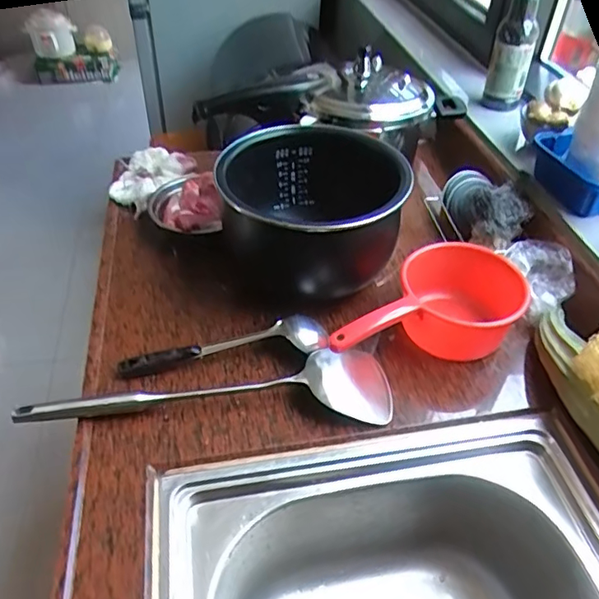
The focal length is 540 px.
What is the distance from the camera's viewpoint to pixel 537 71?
3.309 feet

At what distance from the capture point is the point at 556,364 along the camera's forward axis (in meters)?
0.566

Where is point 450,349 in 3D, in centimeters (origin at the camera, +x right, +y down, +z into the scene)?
(17.5, 5.8, 62.3)

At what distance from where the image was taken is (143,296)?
0.673 meters

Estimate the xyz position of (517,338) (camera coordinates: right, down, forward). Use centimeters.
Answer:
(26.5, 4.8, 65.5)

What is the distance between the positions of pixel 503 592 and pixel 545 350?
0.267 meters

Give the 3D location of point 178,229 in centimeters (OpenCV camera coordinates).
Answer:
(-16.3, -9.3, 72.5)

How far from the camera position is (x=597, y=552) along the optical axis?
49.9 centimetres

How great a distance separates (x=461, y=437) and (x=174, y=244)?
1.465 feet

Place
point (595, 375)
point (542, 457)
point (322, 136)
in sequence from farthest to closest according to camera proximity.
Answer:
point (322, 136) > point (542, 457) > point (595, 375)

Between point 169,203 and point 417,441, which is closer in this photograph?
point 417,441

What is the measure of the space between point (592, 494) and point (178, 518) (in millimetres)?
402

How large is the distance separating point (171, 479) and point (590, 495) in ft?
1.350

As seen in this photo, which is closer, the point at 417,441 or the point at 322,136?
the point at 417,441

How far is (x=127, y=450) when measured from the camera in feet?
1.744

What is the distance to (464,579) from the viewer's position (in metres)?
0.617

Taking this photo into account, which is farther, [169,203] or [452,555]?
[169,203]

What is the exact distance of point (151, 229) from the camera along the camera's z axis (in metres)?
0.763

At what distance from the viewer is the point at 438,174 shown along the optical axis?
3.115 feet

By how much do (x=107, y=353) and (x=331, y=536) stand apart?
329 mm

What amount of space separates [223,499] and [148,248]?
377 mm

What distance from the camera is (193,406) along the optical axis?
22.02 inches

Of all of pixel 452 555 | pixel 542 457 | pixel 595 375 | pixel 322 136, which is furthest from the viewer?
pixel 322 136
